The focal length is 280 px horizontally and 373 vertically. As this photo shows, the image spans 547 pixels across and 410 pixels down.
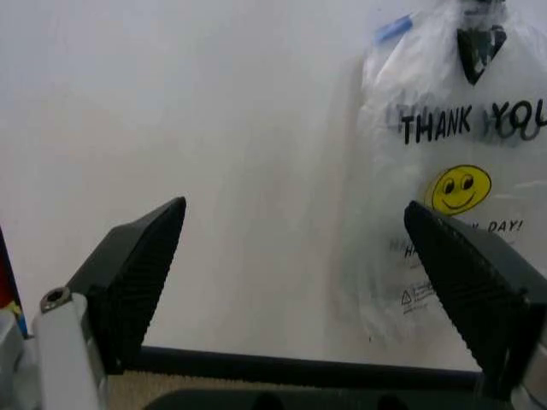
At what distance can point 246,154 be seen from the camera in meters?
0.48

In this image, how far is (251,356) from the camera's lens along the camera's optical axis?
1.941ft

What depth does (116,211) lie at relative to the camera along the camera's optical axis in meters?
0.52

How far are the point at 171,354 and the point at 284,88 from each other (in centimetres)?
47.0

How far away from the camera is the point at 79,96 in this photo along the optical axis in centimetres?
46.3

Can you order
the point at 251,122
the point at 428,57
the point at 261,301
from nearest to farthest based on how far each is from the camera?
the point at 428,57
the point at 251,122
the point at 261,301

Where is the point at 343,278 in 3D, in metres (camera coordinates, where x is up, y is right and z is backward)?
(-0.082, 0.110, -0.425)

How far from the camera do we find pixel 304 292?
0.55 meters

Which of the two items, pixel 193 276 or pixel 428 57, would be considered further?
pixel 193 276

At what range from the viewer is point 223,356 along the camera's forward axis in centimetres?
59.2

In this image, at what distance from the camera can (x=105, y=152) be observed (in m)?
0.49

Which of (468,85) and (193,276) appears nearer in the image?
(468,85)

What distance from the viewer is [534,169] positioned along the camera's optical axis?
1.421 ft

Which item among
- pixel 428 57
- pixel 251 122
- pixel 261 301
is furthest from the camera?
pixel 261 301

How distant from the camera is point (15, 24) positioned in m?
0.44

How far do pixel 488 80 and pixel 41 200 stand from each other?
2.512 ft

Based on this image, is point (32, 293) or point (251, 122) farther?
point (32, 293)

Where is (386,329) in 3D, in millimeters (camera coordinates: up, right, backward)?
(-146, 185, -443)

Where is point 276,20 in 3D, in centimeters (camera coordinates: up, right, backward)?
(21.5, 0.8, -42.2)

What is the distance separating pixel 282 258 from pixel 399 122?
0.27m

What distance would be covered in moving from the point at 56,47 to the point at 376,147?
513mm

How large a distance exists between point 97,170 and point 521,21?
699 millimetres

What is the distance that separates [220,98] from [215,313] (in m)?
0.32
